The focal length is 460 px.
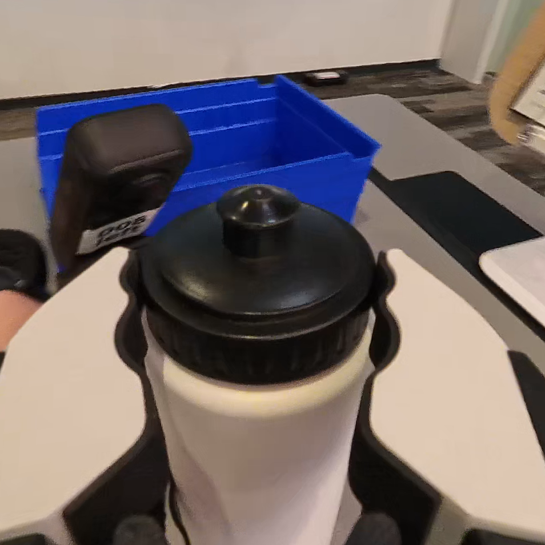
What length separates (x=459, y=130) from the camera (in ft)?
8.418

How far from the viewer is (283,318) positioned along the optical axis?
11.0 centimetres

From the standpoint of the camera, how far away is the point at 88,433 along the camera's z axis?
7.2 cm

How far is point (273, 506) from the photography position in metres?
0.147

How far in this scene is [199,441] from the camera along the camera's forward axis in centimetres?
13.1

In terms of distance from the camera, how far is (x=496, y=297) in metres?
0.424

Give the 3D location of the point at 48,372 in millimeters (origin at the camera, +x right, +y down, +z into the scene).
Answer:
(-41, 19, 84)

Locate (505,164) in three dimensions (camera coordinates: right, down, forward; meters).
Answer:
(1.128, -0.522, 2.262)

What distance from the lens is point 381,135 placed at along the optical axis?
685 millimetres

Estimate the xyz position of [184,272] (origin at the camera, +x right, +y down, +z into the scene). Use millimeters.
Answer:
(-23, 0, 118)

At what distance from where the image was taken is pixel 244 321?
0.361 feet

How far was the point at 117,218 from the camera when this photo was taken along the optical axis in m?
0.194
